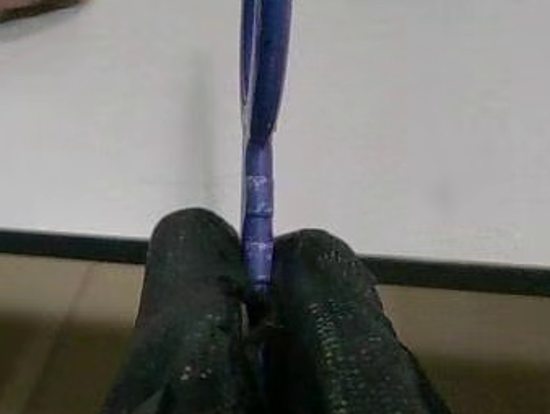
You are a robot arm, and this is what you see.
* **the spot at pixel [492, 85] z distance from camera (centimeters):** 35.1
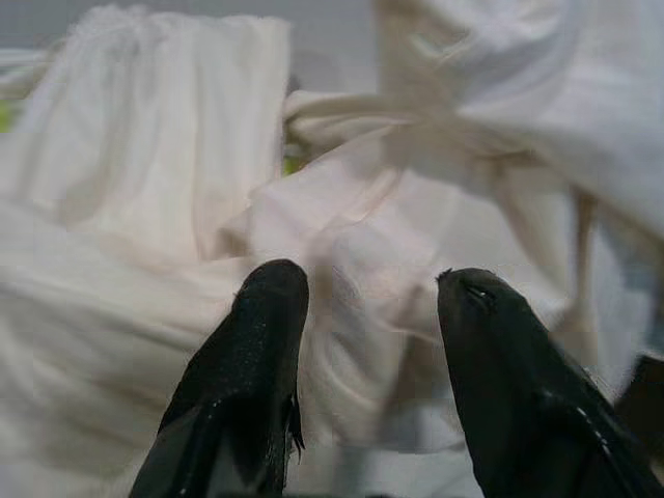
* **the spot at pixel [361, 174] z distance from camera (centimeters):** 15.5
